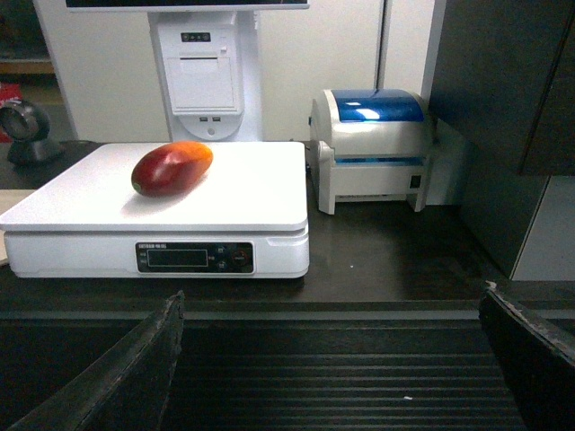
the mango @ <172, 168> aperture needed:
64 millimetres.
longest side of the mango @ <172, 168>:
102 millimetres.
the mango @ <172, 168> distance from viewpoint:
418 millimetres.
